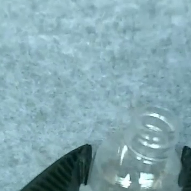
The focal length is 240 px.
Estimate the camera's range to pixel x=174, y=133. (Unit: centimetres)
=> roughly 10.9 cm
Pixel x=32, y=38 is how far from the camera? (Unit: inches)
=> roughly 4.1 in
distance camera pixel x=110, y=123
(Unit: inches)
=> roughly 4.6 in
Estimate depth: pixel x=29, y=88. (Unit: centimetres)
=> roughly 11.6 cm
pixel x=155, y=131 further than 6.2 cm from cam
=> yes
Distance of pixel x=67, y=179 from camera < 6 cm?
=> no
